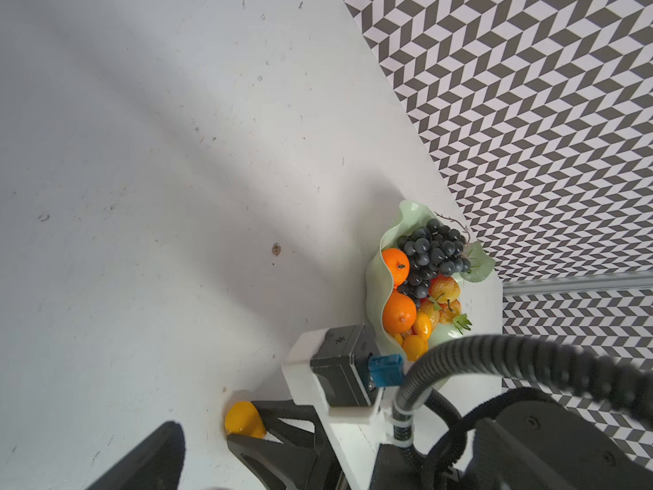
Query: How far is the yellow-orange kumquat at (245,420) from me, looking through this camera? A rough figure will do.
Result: approximately 0.23 m
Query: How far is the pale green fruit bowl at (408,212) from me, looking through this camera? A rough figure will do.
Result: approximately 0.39 m
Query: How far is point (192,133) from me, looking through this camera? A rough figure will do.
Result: approximately 0.24 m
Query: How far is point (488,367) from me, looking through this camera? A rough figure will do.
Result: approximately 0.10 m
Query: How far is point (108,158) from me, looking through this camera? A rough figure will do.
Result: approximately 0.19 m
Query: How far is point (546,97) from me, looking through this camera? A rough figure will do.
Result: approximately 0.50 m
